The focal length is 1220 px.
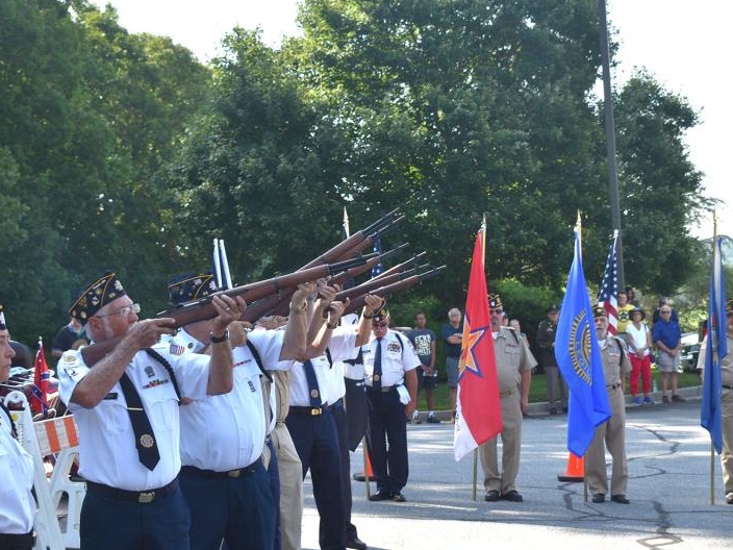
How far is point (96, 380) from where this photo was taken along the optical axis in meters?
5.11

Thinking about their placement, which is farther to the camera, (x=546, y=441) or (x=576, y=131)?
(x=576, y=131)

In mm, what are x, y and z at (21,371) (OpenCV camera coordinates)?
(-3609, 1007, 12846)

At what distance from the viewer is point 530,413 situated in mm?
23973

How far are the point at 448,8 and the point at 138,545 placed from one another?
1067 inches

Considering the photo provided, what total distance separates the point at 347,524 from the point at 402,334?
410cm

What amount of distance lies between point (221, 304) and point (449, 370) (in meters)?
16.8

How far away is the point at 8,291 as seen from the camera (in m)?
32.8

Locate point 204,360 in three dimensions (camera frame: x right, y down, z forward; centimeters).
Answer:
(-78, 42, 594)

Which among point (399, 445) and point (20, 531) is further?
point (399, 445)

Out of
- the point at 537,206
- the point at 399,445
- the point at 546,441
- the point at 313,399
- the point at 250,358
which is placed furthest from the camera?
the point at 537,206

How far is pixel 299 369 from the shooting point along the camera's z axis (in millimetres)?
9129

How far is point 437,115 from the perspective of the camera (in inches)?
1182

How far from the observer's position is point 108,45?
44540 millimetres

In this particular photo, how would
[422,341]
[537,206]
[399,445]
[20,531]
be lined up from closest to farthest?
[20,531] → [399,445] → [422,341] → [537,206]

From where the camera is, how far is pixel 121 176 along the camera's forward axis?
3888cm

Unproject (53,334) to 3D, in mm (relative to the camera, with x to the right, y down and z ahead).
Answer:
(-9435, 1805, 37029)

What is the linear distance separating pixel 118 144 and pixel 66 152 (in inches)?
233

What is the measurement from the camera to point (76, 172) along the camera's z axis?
37.5 meters

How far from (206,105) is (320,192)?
474 centimetres

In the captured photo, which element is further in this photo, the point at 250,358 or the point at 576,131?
the point at 576,131

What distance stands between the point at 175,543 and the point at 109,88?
3957cm

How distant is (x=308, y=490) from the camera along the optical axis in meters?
13.4
